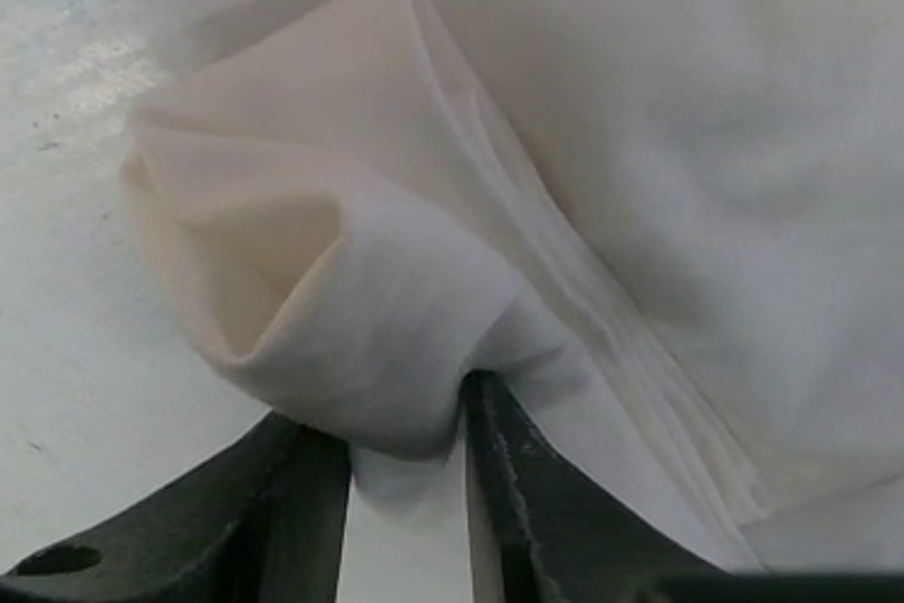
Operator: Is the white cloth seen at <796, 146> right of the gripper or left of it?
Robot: right
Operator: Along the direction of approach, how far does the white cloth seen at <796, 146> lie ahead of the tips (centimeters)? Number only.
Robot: 1.9
